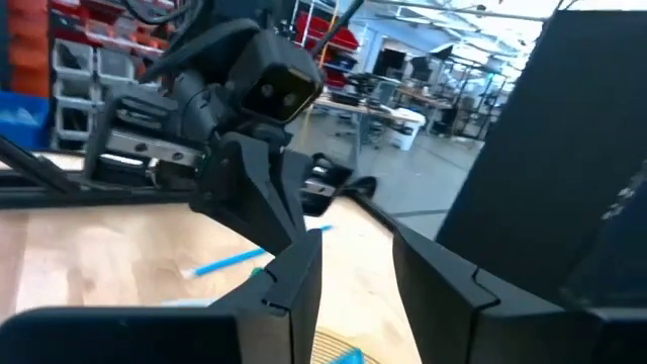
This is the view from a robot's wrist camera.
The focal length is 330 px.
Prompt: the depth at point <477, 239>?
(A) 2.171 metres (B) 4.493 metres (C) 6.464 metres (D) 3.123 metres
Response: (A) 2.171 metres

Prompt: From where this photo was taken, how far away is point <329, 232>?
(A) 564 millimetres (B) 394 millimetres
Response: (A) 564 millimetres

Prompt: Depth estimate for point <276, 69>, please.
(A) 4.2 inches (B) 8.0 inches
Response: (B) 8.0 inches

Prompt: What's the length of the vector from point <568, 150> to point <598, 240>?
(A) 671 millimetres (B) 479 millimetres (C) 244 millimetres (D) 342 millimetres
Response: (B) 479 millimetres

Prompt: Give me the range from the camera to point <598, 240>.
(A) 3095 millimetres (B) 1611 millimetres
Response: (B) 1611 millimetres

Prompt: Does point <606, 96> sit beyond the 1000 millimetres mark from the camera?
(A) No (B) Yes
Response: (B) Yes

